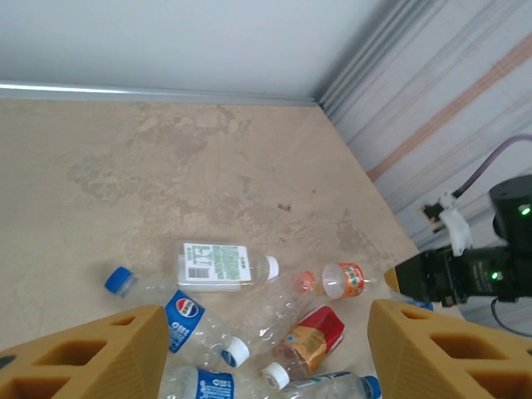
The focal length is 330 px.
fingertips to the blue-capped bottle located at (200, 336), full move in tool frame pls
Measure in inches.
2.8 inches to the left, 9.0 inches down and 7.4 inches forward
